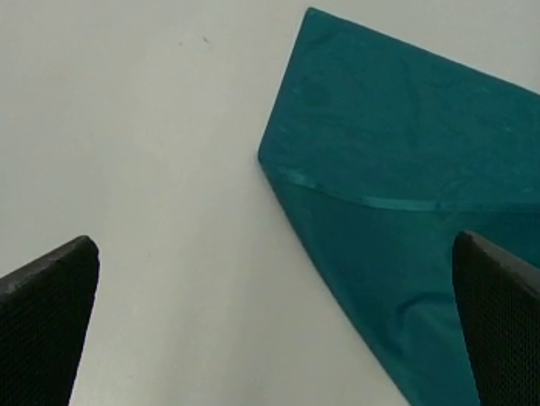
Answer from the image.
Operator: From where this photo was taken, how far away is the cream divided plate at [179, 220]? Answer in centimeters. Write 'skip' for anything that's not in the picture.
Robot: skip
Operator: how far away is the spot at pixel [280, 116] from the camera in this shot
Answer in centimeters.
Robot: approx. 52.7 cm
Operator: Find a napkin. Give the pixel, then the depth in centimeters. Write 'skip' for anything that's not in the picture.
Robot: [422, 154], 54.3 cm
